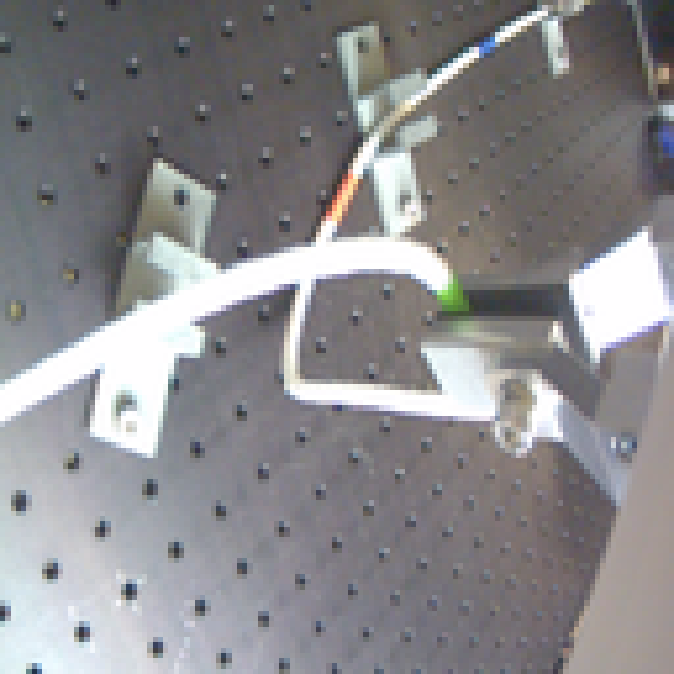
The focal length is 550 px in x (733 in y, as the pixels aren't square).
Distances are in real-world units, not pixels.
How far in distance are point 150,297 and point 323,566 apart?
0.459ft

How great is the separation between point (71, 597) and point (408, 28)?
29.4cm

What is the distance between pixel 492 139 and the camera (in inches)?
14.42

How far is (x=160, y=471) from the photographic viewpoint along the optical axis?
9.03 inches

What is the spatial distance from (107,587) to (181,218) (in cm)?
12.3

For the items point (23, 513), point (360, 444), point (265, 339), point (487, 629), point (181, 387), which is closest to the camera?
point (23, 513)

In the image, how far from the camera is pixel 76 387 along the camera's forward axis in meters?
0.21

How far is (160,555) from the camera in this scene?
0.750 ft

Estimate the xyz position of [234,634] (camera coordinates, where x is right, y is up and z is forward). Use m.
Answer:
(-0.047, -0.109, 0.250)

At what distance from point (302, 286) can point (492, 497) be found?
0.632 ft

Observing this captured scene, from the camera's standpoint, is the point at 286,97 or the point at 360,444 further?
the point at 360,444

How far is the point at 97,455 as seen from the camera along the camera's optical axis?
213 mm

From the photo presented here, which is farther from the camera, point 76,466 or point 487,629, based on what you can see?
point 487,629

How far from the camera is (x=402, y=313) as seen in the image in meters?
0.32

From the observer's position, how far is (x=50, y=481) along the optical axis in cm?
20.0

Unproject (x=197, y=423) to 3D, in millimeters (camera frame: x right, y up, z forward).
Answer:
(-60, -29, 240)

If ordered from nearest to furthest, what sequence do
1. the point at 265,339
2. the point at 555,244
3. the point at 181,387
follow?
the point at 181,387 < the point at 265,339 < the point at 555,244

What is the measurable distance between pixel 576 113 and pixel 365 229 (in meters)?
0.27

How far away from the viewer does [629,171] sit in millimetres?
521

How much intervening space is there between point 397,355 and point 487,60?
0.586 ft

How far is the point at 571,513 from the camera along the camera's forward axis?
0.44m

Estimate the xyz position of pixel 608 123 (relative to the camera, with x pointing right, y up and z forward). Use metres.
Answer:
(0.273, 0.157, 0.488)

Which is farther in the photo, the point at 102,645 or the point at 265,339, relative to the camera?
the point at 265,339
